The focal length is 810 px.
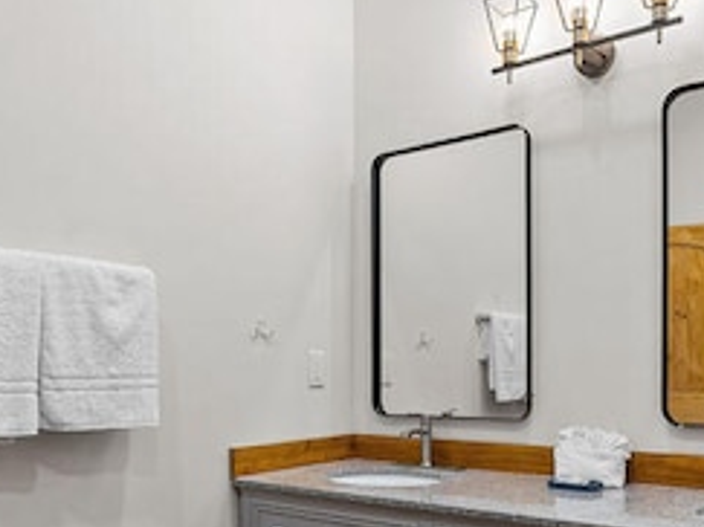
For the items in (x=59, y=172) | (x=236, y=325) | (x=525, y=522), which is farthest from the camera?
(x=236, y=325)

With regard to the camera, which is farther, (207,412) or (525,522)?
(207,412)

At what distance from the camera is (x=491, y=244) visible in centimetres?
252

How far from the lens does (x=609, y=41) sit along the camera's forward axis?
227cm

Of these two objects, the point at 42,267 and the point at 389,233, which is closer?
the point at 42,267

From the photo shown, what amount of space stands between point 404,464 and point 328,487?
1.57 feet

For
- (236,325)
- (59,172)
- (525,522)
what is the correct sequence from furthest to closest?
1. (236,325)
2. (59,172)
3. (525,522)

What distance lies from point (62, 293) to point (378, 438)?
1.19m

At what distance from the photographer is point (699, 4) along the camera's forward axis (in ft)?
7.24

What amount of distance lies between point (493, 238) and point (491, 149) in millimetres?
278

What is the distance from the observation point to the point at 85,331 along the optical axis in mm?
1982

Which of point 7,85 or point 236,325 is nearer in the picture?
point 7,85

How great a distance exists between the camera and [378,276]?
281 centimetres

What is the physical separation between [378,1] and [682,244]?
1409mm

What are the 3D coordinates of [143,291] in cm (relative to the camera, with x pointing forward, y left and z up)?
(212, 52, -8)

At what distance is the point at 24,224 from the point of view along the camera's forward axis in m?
1.99

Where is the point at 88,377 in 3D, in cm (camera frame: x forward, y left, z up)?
(197, 62, -28)

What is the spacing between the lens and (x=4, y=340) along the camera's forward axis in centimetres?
182

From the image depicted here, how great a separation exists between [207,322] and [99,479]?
536mm

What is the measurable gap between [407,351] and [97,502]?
109 cm

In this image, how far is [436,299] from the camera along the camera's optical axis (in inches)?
104

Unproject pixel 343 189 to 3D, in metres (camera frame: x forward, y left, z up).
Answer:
(2.89, 0.02, 0.24)

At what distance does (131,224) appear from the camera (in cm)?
222
